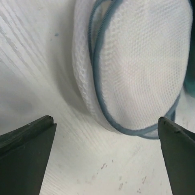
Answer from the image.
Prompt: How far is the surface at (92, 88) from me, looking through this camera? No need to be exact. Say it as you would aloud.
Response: fifteen centimetres

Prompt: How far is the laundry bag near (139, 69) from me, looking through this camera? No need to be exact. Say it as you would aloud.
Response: seventeen centimetres

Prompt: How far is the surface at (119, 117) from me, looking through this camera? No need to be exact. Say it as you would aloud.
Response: sixteen centimetres

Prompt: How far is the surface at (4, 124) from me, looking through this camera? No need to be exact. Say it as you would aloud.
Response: fifteen centimetres

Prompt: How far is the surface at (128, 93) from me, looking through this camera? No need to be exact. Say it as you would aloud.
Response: seventeen centimetres

